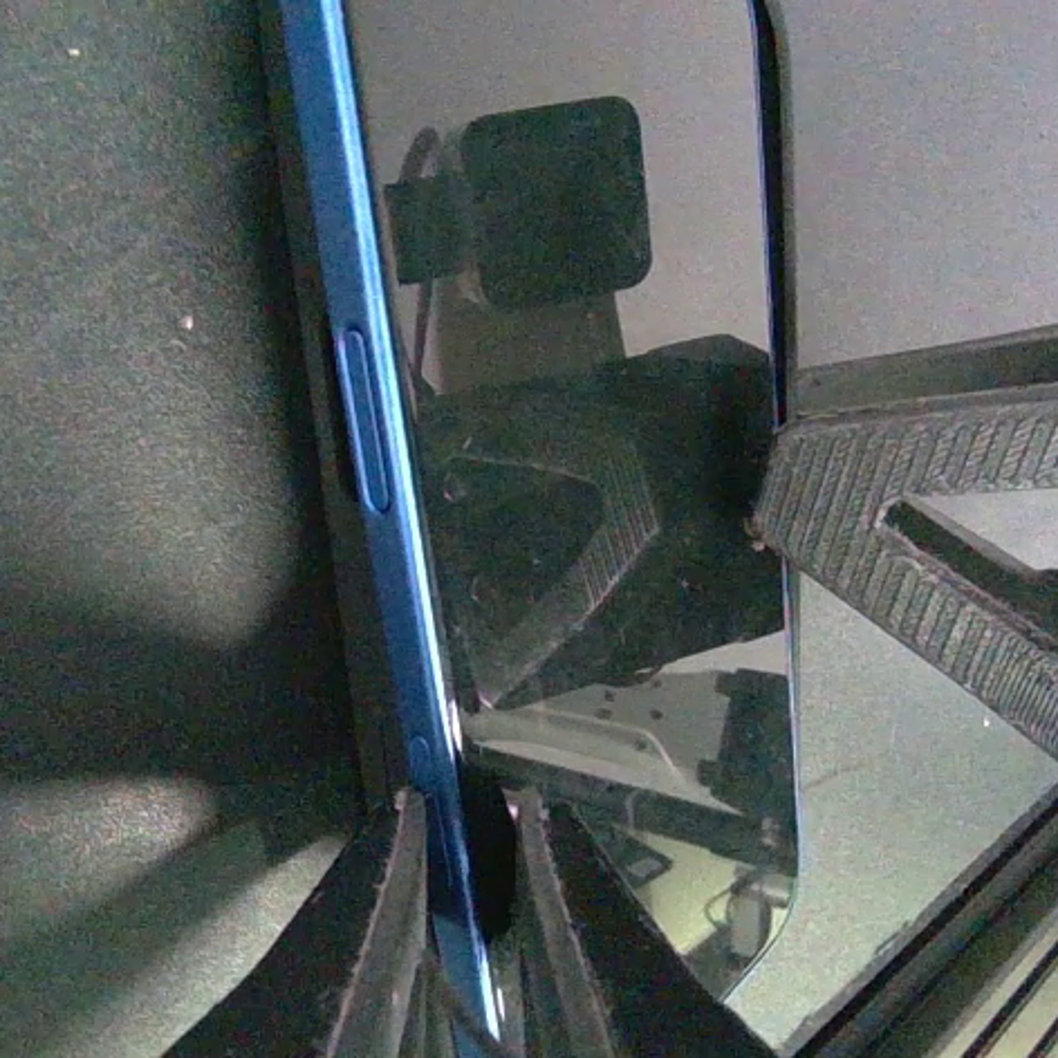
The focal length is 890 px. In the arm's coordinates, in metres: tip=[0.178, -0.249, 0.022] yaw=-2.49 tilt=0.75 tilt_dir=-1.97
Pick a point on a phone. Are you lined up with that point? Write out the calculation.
Phone: at (534, 189)
Where the gripper would land if it went straight down: (469, 849)
Gap right in the image ≈ 0.010 m
Gap up in the image ≈ 0.071 m
Image right, in the arm's axes = (cos(yaw), sin(yaw)) = (cos(-2.49), sin(-2.49)) = (-0.795, -0.606)
Image up, in the arm's axes = (-sin(yaw), cos(yaw)) = (0.606, -0.795)
Move = gap right × image right + gap up × image up = 0.010 × (-0.795, -0.606) + 0.071 × (0.606, -0.795) = (0.035, -0.063) m
New position = tip + move = (0.178, -0.249) + (0.035, -0.063) = (0.213, -0.312) m
Length of the move = √(0.035² + (-0.063)²) = 0.072 m
Lined up (within 0.02 m)? 0.072 ≥ 0.02, so no
